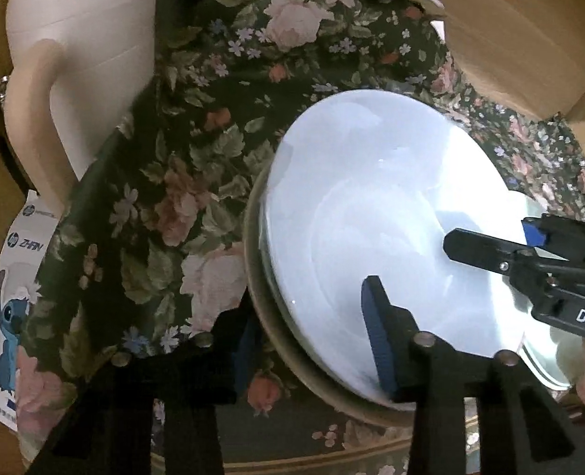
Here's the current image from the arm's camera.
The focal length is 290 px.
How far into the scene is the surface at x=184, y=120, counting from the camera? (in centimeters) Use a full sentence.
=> The z-distance from the camera to the surface at x=184, y=120 is 19.2 centimeters.
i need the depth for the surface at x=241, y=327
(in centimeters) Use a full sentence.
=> The surface at x=241, y=327 is at a depth of 8.9 centimeters.
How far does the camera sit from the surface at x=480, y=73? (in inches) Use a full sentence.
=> The range from the camera to the surface at x=480, y=73 is 14.2 inches.
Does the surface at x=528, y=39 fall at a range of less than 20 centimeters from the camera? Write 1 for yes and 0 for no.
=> 0
